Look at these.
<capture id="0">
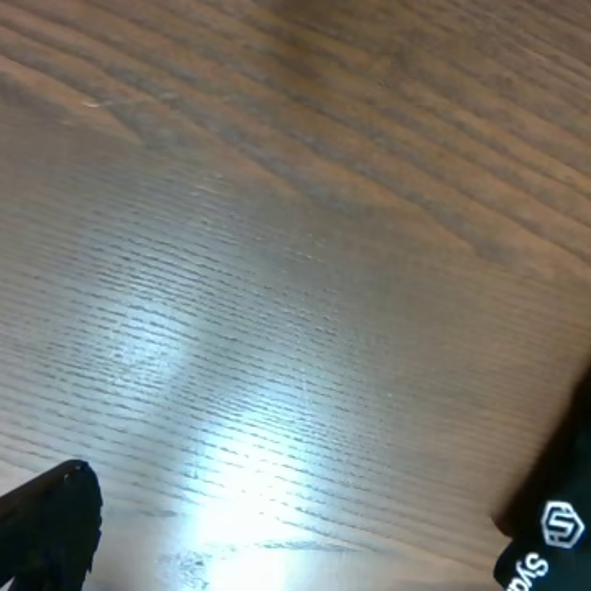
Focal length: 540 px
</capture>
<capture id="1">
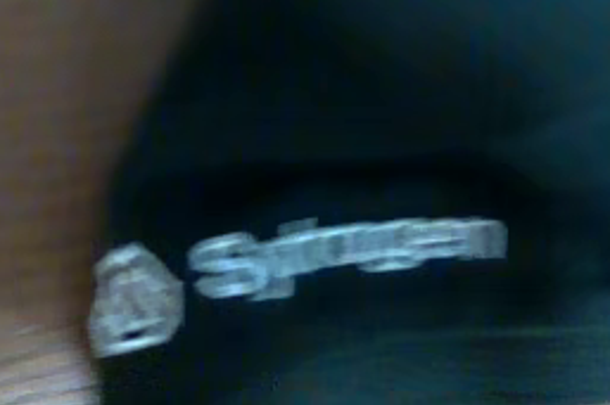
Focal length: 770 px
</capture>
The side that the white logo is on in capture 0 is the right.
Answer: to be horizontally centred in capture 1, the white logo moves right.
